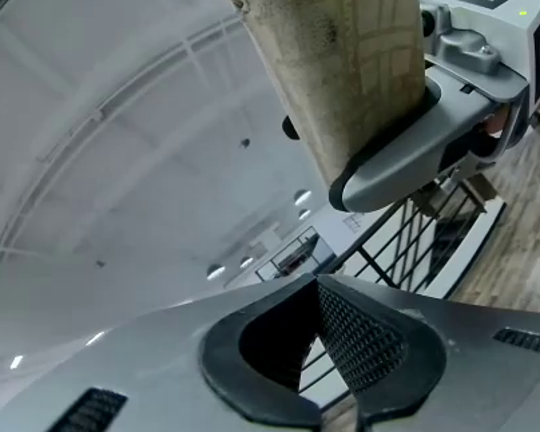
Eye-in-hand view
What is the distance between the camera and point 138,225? 14.0 feet
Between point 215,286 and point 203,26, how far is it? 29.8 feet
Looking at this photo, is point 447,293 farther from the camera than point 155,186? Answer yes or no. No
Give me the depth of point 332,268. 6.9 feet
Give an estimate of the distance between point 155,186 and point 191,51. 8.8 feet
